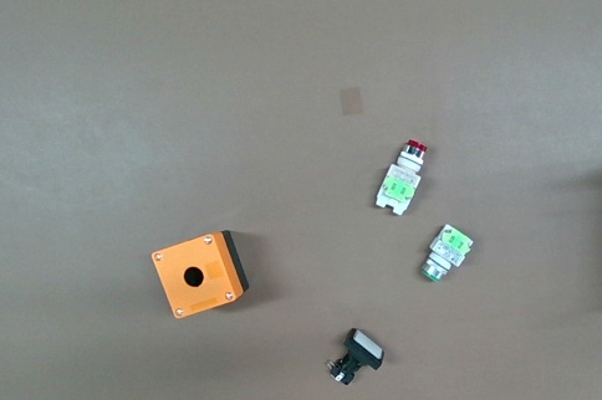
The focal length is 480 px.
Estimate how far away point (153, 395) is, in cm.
59.9
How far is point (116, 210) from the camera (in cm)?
56.8
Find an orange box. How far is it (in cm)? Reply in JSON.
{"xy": [200, 271], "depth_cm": 51.9}
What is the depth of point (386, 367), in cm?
59.8
